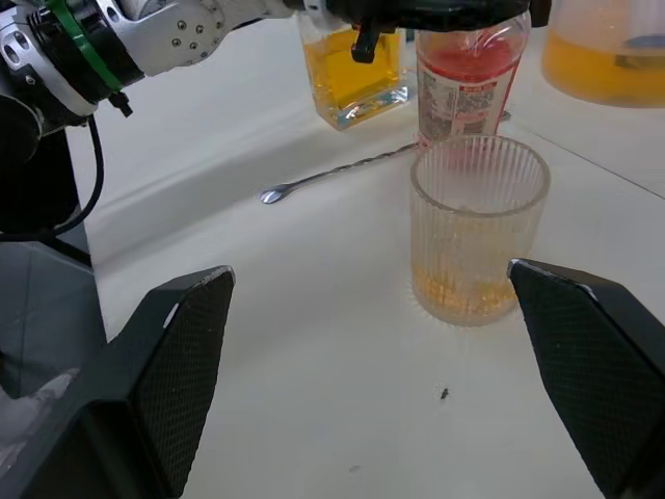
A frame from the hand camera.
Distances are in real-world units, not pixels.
Operator: What is the direct line distance between pixel (47, 54) and pixel (482, 326)?
Robot: 12.1 in
Operator: Depth to pixel (482, 344), please.
Robot: 9.5 in
Operator: Which of pixel (615, 36) and pixel (47, 54) is the camera farther from?
Robot: Pixel (615, 36)
Operator: Pixel (482, 326) or pixel (400, 158): which one is farther away from the camera?
Robot: Pixel (400, 158)
Operator: Pixel (417, 273) or pixel (300, 227): which one is farther away from the camera?
Robot: Pixel (300, 227)
